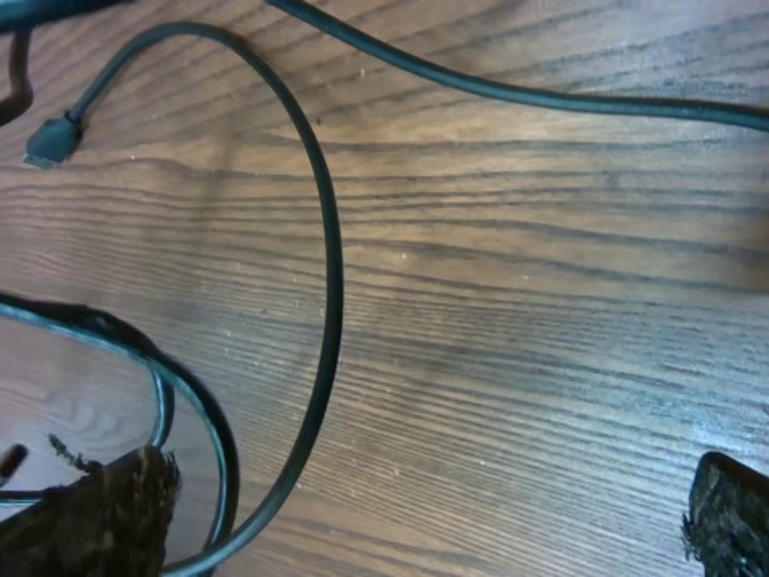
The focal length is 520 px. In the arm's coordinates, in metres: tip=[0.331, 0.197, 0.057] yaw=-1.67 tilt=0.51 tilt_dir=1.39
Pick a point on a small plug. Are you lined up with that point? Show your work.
Small plug: at (52, 145)
Going straight down, the gripper lands at: (556, 330)
Gap right in the image ≈ -0.250 m
Gap up in the image ≈ 0.036 m
Image right, in the arm's axes = (cos(yaw), sin(yaw)) = (cos(-1.67), sin(-1.67)) = (-0.099, -0.995)
Image up, in the arm's axes = (-sin(yaw), cos(yaw)) = (0.995, -0.099)
Move = gap right × image right + gap up × image up = -0.250 × (-0.099, -0.995) + 0.036 × (0.995, -0.099) = (0.061, 0.245) m
Goal = tip + move = (0.331, 0.197) + (0.061, 0.245) = (0.392, 0.442) m
Distance to move = √(0.061² + 0.245²) = 0.252 m
Lined up (within 0.02 m)? 0.252 ≥ 0.02, so no
